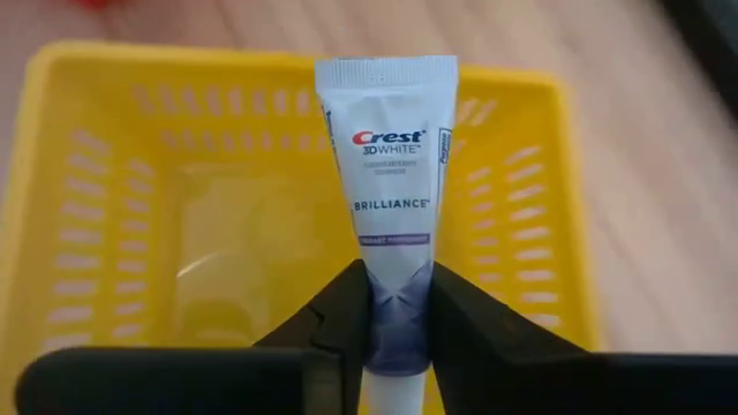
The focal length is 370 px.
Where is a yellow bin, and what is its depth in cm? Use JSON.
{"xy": [178, 236], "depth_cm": 14.1}
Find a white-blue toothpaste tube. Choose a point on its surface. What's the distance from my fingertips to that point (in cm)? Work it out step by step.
Where the fingertips would meet: at (402, 272), depth ≈ 10.9 cm
White-blue toothpaste tube: at (388, 96), depth ≈ 7.8 cm
Forward = object depth − fingertip depth = 7.8 − 10.9 = -3.1 cm
Right of the fingertips ≈ -0.6 cm
Down from the fingertips ≈ -4.2 cm
Total distance = √(forward² + right² + down²) = √((-3.1)² + (-0.6)² + (-4.2)²) = 5.3 cm
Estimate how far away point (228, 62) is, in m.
0.10
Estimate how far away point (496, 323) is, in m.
0.07
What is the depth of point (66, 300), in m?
0.10
